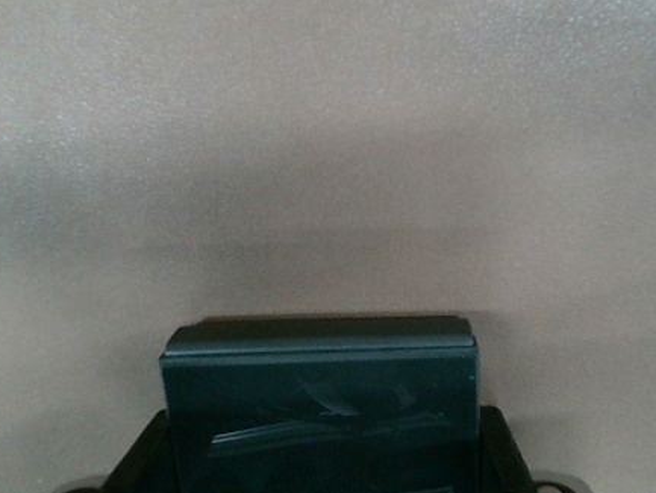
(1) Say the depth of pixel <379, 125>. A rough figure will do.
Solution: 132 mm.
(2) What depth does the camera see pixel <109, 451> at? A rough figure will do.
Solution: 164 mm.
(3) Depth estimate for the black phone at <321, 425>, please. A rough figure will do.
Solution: 136 mm.
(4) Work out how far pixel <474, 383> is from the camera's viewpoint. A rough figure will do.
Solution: 131 mm.
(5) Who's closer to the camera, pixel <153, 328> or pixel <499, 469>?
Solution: Pixel <499, 469>.
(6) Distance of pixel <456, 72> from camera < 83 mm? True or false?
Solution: False.
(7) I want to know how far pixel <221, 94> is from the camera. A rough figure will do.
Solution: 135 mm.
